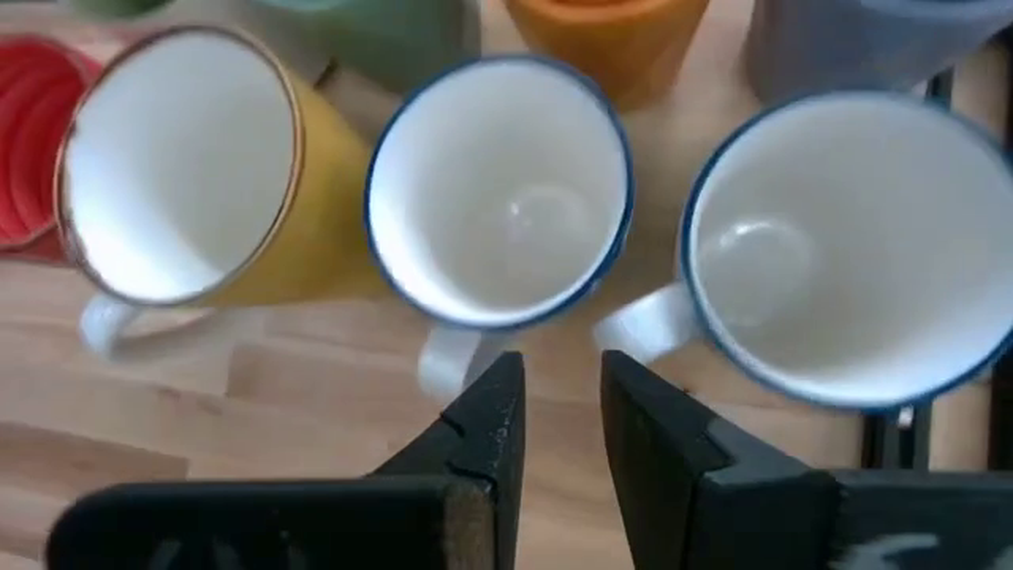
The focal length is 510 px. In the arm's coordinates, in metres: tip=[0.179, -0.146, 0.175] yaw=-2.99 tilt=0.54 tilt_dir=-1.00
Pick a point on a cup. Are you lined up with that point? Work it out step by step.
Cup: pixel (500, 179)
Going straight down, the gripper lands at: (611, 360)
Error right in the picture ≈ -0.042 m
Error up in the picture ≈ 0.079 m
Picture right, in the arm's axes = (cos(yaw), sin(yaw)) = (cos(-2.99), sin(-2.99)) = (-0.989, -0.151)
Picture up, in the arm's axes = (-sin(yaw), cos(yaw)) = (0.151, -0.989)
Move = error right × picture right + error up × picture up = -0.042 × (-0.989, -0.151) + 0.079 × (0.151, -0.989) = (0.053, -0.072) m
New position = tip + move = (0.179, -0.146) + (0.053, -0.072) = (0.232, -0.218) m
Length of the move = √(0.053² + (-0.072)²) = 0.089 m
Lined up (within 0.02 m)? 0.089 ≥ 0.02, so no
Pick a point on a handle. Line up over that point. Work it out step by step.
Handle: pixel (652, 325)
Going straight down, the gripper lands at: (611, 360)
Error right in the picture ≈ 0.020 m
Error up in the picture ≈ 0.013 m
Picture right, in the arm's axes = (cos(yaw), sin(yaw)) = (cos(-2.99), sin(-2.99)) = (-0.989, -0.151)
Picture up, in the arm's axes = (-sin(yaw), cos(yaw)) = (0.151, -0.989)
Move = error right × picture right + error up × picture up = 0.020 × (-0.989, -0.151) + 0.013 × (0.151, -0.989) = (-0.018, -0.016) m
New position = tip + move = (0.179, -0.146) + (-0.018, -0.016) = (0.161, -0.162) m
Length of the move = √((-0.018)² + (-0.016)²) = 0.024 m
Lined up already (within 0.02 m)? 0.024 ≥ 0.02, so no
